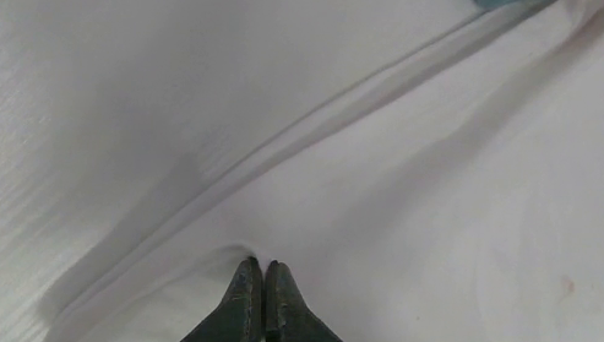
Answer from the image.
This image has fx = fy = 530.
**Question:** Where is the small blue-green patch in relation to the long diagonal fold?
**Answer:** The blue-green patch is next to the upper right end of the fold, at the top edge of the photo.

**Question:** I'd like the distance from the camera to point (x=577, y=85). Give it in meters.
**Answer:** 0.252

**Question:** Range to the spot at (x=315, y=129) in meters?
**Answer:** 0.197

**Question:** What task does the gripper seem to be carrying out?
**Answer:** Handling or folding white fabric

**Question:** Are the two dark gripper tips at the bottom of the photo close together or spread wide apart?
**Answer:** Close together

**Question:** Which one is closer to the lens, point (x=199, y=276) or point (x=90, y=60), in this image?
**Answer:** point (x=90, y=60)

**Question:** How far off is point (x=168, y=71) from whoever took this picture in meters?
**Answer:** 0.169

